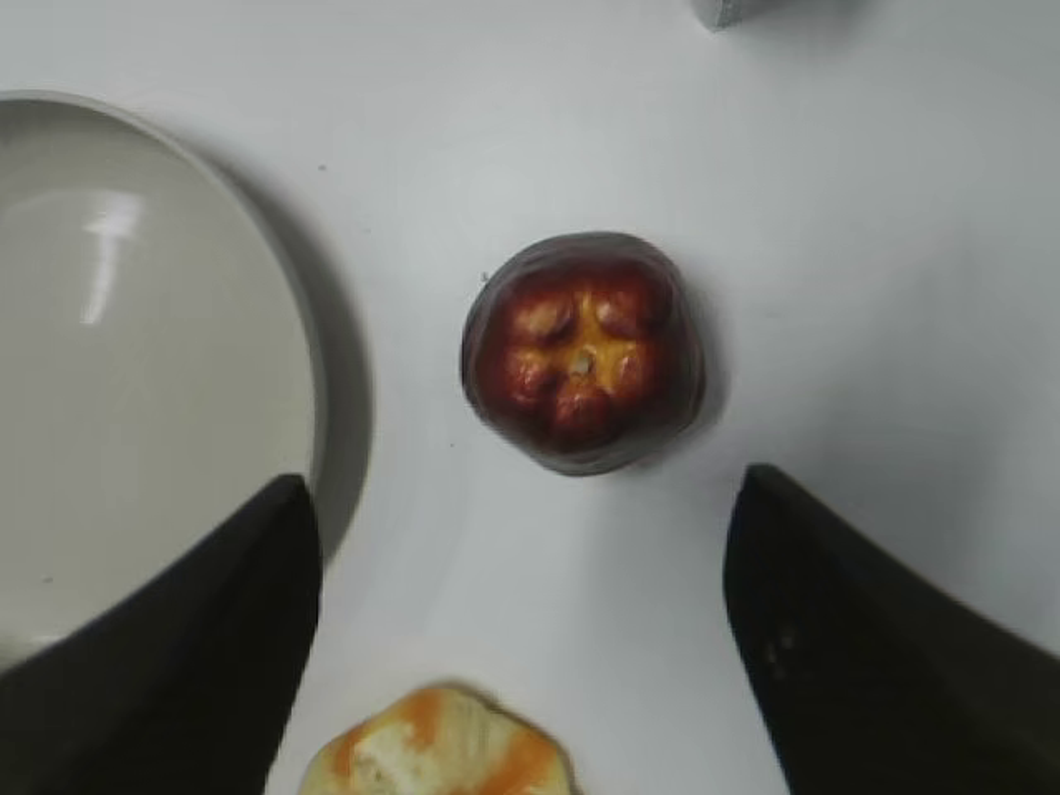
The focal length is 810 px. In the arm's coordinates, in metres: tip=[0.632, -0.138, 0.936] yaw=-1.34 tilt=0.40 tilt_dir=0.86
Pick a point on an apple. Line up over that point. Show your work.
Apple: at (580, 351)
Going straight down, the gripper lands at: (596, 440)
Gap right in the image ≈ -0.003 m
Gap up in the image ≈ 0.020 m
Image right, in the arm's axes = (cos(yaw), sin(yaw)) = (cos(-1.34), sin(-1.34)) = (0.229, -0.973)
Image up, in the arm's axes = (-sin(yaw), cos(yaw)) = (0.973, 0.229)
Move = gap right · image right + gap up · image up = -0.003 · (0.229, -0.973) + 0.020 · (0.973, 0.229) = (0.019, 0.007) m
Target = tip + move = (0.632, -0.138) + (0.019, 0.007) = (0.651, -0.131) m
Length of the move = √(0.019² + 0.007²) = 0.02025 m
Lined up to begin with (within 0.02 m)? 0.02025 ≥ 0.02, so no
